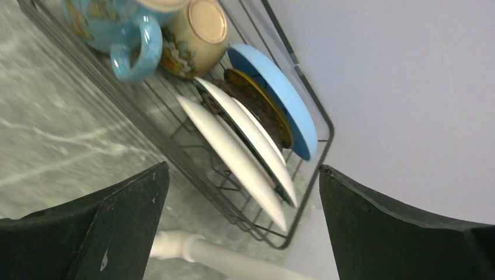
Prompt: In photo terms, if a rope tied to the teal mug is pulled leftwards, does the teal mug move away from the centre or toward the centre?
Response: away from the centre

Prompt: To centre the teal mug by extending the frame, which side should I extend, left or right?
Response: left

